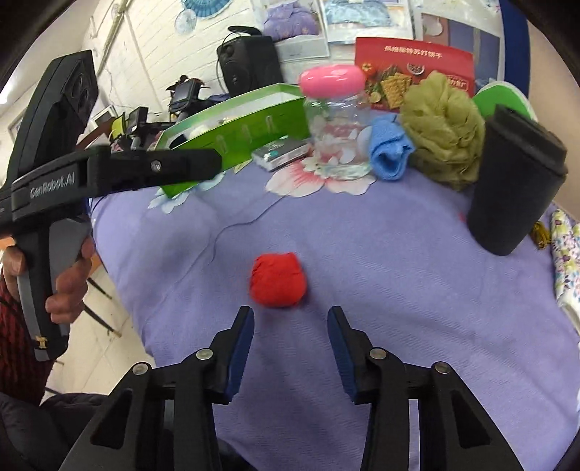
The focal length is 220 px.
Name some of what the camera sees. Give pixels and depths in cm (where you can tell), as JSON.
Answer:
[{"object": "black cup", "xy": [515, 185]}, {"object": "red ball", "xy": [277, 279], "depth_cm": 16.0}]

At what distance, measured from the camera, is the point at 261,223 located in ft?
0.719

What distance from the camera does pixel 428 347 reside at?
13.1 centimetres

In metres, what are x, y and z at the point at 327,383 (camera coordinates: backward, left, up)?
(-0.131, -0.025, -0.089)

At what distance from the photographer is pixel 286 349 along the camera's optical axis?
0.491 feet

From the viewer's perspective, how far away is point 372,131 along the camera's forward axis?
20.7 centimetres

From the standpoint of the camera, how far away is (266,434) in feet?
0.379

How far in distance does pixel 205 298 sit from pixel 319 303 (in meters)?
0.098

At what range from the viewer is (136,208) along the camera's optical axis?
31.5cm

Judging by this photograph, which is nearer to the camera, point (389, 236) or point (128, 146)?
point (389, 236)

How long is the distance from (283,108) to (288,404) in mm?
347

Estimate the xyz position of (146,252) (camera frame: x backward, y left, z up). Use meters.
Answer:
(-0.236, 0.180, 0.000)

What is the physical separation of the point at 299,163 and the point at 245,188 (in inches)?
3.14

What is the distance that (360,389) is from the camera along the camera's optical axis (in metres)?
0.063

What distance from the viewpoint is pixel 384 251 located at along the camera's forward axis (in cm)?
18.2

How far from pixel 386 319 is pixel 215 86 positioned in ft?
3.131

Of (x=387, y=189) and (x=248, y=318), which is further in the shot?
(x=387, y=189)
